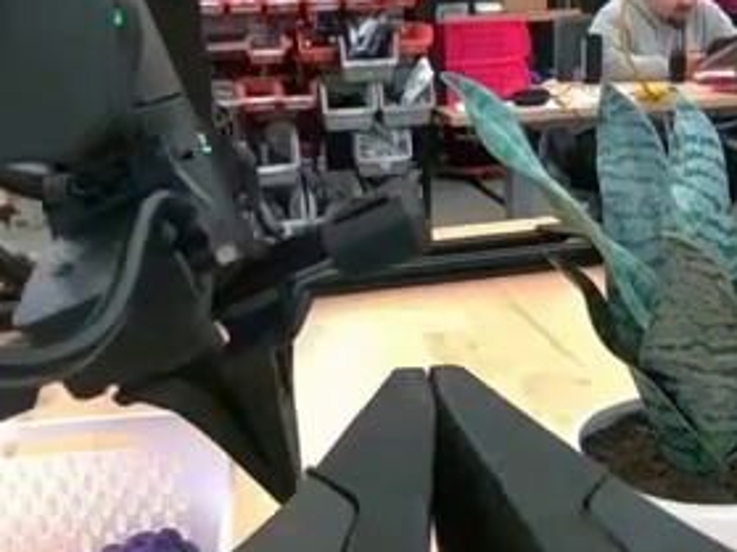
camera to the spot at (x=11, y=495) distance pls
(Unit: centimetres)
35.2 cm

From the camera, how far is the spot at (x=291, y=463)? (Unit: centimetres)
33.0 cm

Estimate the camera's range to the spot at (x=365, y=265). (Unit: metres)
0.293 m

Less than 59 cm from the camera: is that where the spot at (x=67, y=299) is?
yep

